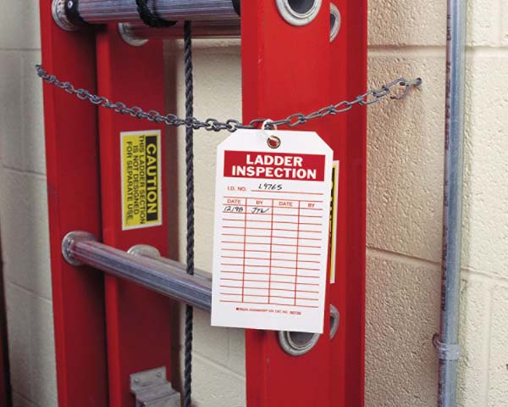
**Question:** Tell me if the warning sticker on ladder seen at 140,179 is wider than 0.03 m.
**Answer:** Yep

**Question:** The ladder inspection tag seen at 271,231 width? Tell me briefly.
**Answer:** Something like 0.1 m.

**Question:** Determine the length of the ladder inspection tag seen at 271,231. Tell me briefly.
**Answer:** close to 0.2 m

**Question:** I'm wondering how far the warning sticker on ladder seen at 140,179 is from the ladder inspection tag seen at 271,231. Tell me briefly.
**Answer:** I'd say 0.4 m.

**Question:** Report the depth value at the warning sticker on ladder seen at 140,179. Tell me briefly.
**Answer:** Its depth is about 1.6 m.

